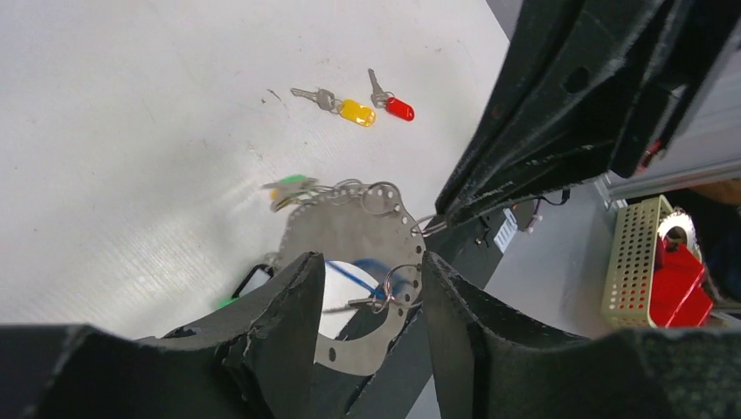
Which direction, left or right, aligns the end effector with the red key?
right

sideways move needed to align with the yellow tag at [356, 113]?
left 2.2cm

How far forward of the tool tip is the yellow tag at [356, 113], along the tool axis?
26.9cm

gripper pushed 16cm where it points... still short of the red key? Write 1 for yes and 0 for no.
1

